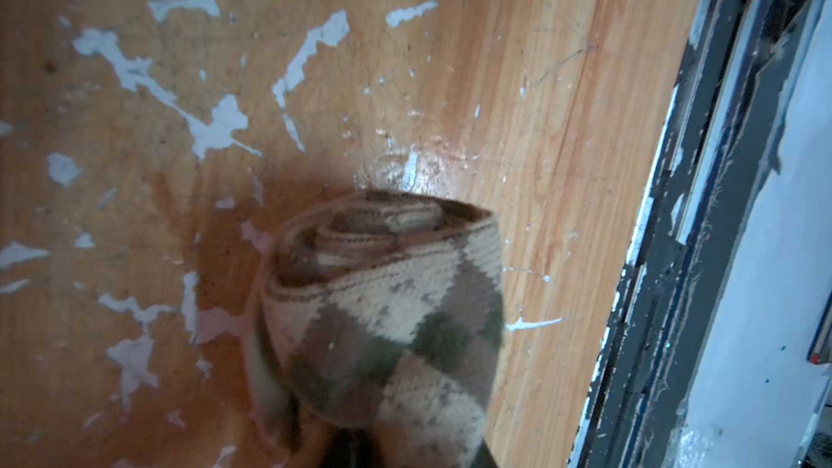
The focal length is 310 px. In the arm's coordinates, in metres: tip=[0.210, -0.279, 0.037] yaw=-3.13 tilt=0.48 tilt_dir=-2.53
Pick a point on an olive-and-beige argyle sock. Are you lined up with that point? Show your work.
Olive-and-beige argyle sock: pixel (385, 313)
Going straight down, the gripper lands at: (372, 374)
Gap right in the image ~ -0.012 m (as if seen from straight overhead; perspective puts the point's pixel right of the landing spot)
Gap up in the image ~ 0.043 m
Image right, in the arm's axes = (cos(yaw), sin(yaw)) = (cos(-3.13), sin(-3.13)) = (-1.000, -0.012)
Image up, in the arm's axes = (-sin(yaw), cos(yaw)) = (0.012, -1.000)
Move = gap right * image right + gap up * image up = -0.012 * (-1.000, -0.012) + 0.043 * (0.012, -1.000) = (0.013, -0.043) m
Goal = tip + move = (0.210, -0.279) + (0.013, -0.043) = (0.223, -0.322) m
Length of the move = sqrt(0.013**2 + (-0.043)**2) = 0.045 m
Lined up (within 0.02 m)? 0.045 >= 0.02, so no
